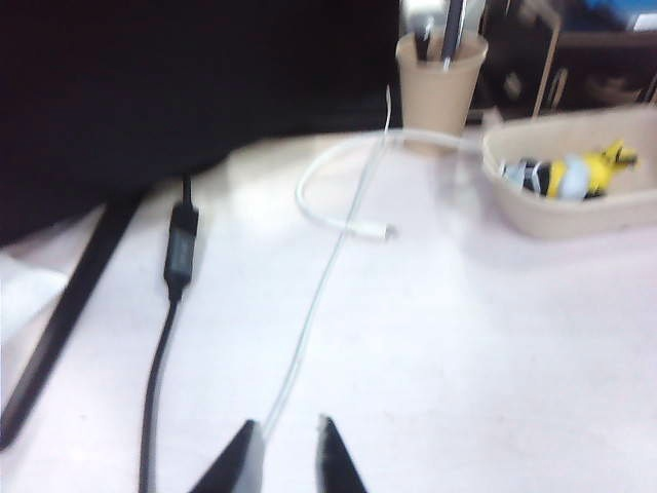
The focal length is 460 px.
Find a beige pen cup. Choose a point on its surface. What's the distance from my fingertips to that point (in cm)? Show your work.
Where the fingertips would meet: pixel (291, 434), depth ~ 9.5 cm
Beige pen cup: pixel (436, 95), depth ~ 38.8 cm
Forward = object depth - fingertip depth = 38.8 - 9.5 = 29.3 cm
Right of the fingertips ~ 9.2 cm
Down from the fingertips ~ -16.5 cm
Total distance = sqrt(forward**2 + right**2 + down**2) = sqrt(29.3**2 + 9.2**2 + (-16.5)**2) = 34.9 cm
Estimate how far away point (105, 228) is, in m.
0.36
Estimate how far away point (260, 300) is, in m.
0.32
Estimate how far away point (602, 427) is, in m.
0.24
